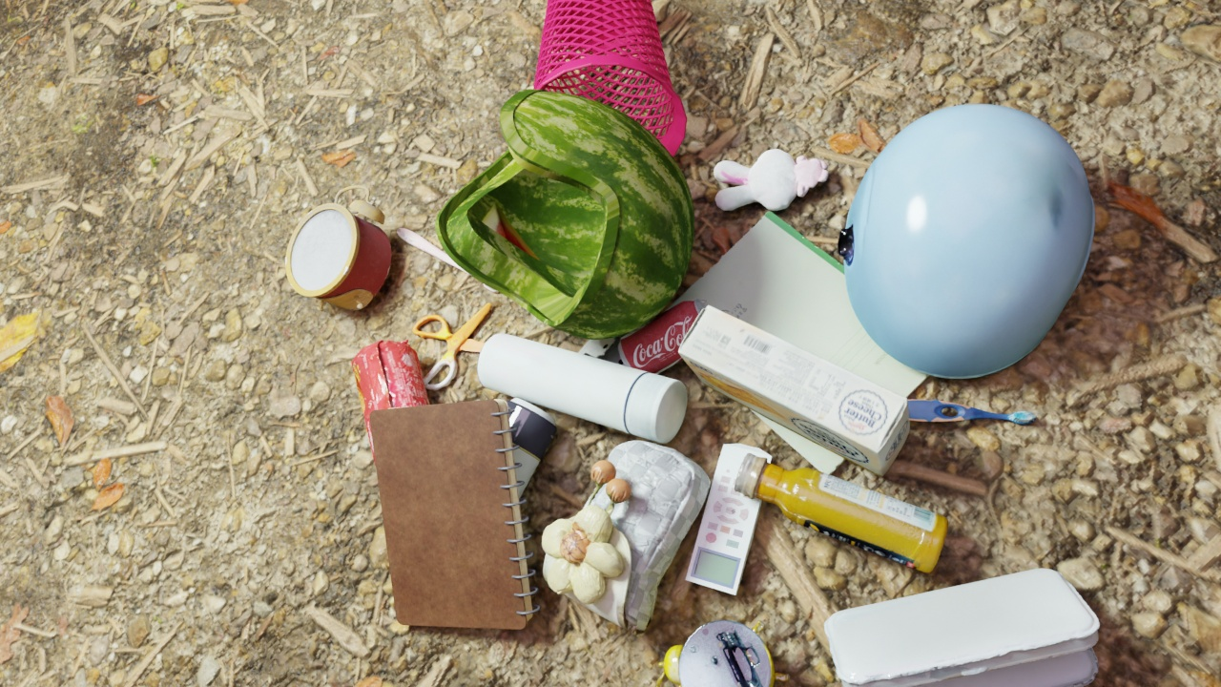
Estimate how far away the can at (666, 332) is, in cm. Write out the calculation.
Endpoints: (620, 360), (704, 306)
Actual size ≈ 10.5 cm
Size in the image = √((704 - 620)² + (360 - 306)²) = 100 px
Focal length ≈ 880 px
Distance = focal length · actual size / size in the image = 880 · 10.5 / 100 = 92.4 cm
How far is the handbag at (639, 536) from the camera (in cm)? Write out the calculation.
Endpoints: (672, 448), (596, 612)
Actual size ≈ 17.2 cm
Size in the image = √((672 - 596)² + (612 - 448)²) = 181 px
Distance = focal length · actual size / size in the image = 880 · 17.2 / 181 = 83.6 cm
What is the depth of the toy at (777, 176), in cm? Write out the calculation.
Endpoints: (713, 175), (828, 175)
Actual size ≈ 12.8 cm
Size in the image = 828 - 713 = 115 px
Distance = focal length · actual size / size in the image = 880 · 12.8 / 115 = 97.9 cm
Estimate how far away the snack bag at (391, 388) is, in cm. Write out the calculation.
Endpoints: (352, 359), (371, 444)
Actual size ≈ 9.7 cm
Size in the image = √((371 - 352)² + (444 - 359)²) = 87 px
Distance = focal length · actual size / size in the image = 880 · 9.7 / 87 = 98.1 cm
